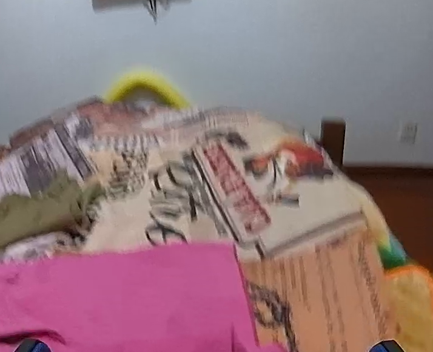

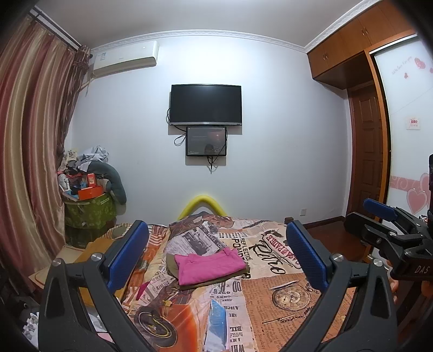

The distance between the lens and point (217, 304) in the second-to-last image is 1.2 ft.
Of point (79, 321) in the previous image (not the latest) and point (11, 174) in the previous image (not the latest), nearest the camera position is point (79, 321) in the previous image (not the latest).
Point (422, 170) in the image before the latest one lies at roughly 5.9 ft from the camera.
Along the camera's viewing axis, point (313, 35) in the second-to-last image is 5.0 ft out.
